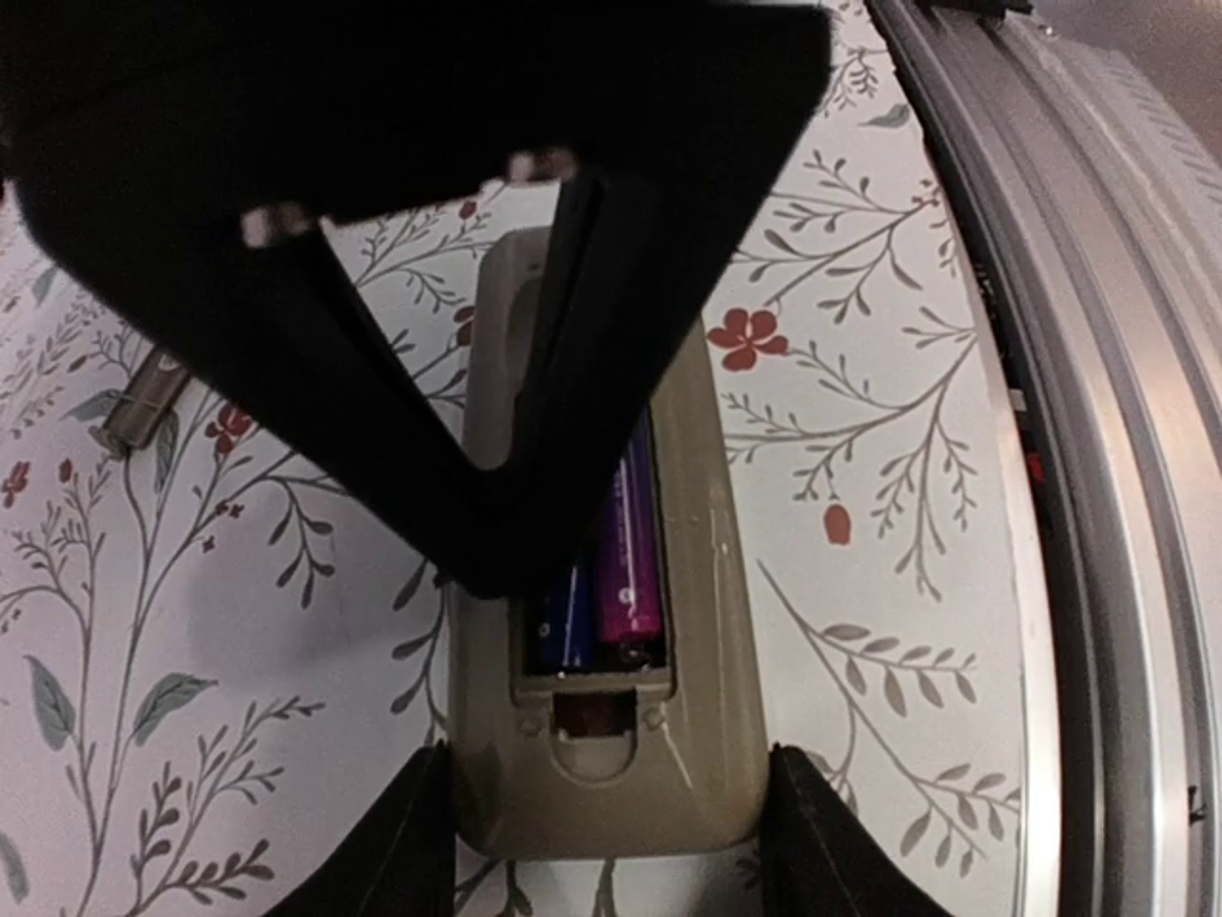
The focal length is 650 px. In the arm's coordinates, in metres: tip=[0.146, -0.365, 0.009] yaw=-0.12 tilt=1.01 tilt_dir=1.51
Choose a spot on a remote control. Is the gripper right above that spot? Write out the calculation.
Remote control: pixel (611, 774)
Going straight down, the gripper lands at: (607, 779)
Gap right in the image ≈ 0.002 m
Gap up in the image ≈ 0.000 m
Image right, in the arm's axes = (cos(yaw), sin(yaw)) = (cos(-0.12), sin(-0.12)) = (0.993, -0.120)
Image up, in the arm's axes = (-sin(yaw), cos(yaw)) = (0.120, 0.993)
Move = gap right * image right + gap up * image up = 0.002 * (0.993, -0.120) + 0.000 * (0.120, 0.993) = (0.002, 0.000) m
Goal = tip + move = (0.146, -0.365) + (0.002, 0.000) = (0.148, -0.365) m
Length of the move = sqrt(0.002^2 + 0.000^2) = 0.002 m
Lined up (within 0.02 m)? 0.002 < 0.02, so yes
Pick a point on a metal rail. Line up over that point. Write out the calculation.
Metal rail: pixel (1089, 383)
Going straight down, the gripper lands at: (607, 779)
Gap right in the image ≈ 0.118 m
Gap up in the image ≈ 0.077 m
Image right, in the arm's axes = (cos(yaw), sin(yaw)) = (cos(-0.12), sin(-0.12)) = (0.993, -0.120)
Image up, in the arm's axes = (-sin(yaw), cos(yaw)) = (0.120, 0.993)
Move = gap right * image right + gap up * image up = 0.118 * (0.993, -0.120) + 0.077 * (0.120, 0.993) = (0.126, 0.062) m
Goal = tip + move = (0.146, -0.365) + (0.126, 0.062) = (0.272, -0.303) m
Length of the move = sqrt(0.126^2 + 0.062^2) = 0.140 m
Lined up before moving (within 0.02 m)? 0.140 >= 0.02, so no
